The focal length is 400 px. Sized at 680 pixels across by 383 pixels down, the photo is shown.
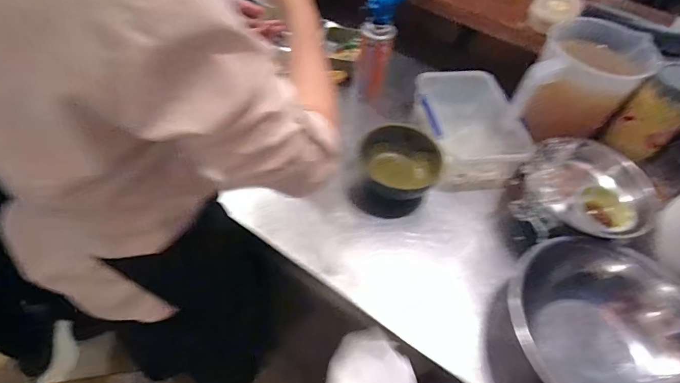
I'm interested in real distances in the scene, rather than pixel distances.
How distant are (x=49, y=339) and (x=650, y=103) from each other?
1576 millimetres

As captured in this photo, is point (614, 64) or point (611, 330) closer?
point (611, 330)

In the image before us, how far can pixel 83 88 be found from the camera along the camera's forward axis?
0.282 meters

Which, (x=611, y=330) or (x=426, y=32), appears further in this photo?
(x=426, y=32)

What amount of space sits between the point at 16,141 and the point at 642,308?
76.4 cm

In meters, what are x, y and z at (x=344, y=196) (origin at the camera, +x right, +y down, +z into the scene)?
(0.007, 0.008, 0.719)

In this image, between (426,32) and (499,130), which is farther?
(426,32)

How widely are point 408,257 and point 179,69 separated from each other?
52.2 centimetres

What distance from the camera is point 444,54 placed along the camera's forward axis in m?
1.048

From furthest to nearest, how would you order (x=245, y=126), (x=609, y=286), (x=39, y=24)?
(x=609, y=286), (x=245, y=126), (x=39, y=24)

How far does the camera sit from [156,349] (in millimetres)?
1170

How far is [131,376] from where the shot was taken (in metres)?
1.162

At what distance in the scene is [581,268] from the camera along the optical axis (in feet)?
2.014

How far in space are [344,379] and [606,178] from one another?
0.610m

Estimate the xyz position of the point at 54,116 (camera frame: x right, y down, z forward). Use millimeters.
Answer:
(-218, -57, 296)

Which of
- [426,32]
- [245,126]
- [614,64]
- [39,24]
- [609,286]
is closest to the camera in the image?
[39,24]

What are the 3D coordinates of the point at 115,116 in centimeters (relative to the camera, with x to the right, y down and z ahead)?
(-17.2, -5.8, 29.9)

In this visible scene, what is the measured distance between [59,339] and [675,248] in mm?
1517

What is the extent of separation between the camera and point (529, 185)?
0.642 m

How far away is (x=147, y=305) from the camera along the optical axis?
20.82 inches

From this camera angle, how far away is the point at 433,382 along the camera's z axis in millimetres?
589

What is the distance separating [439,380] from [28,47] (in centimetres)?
60.4

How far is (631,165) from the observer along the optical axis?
679 mm
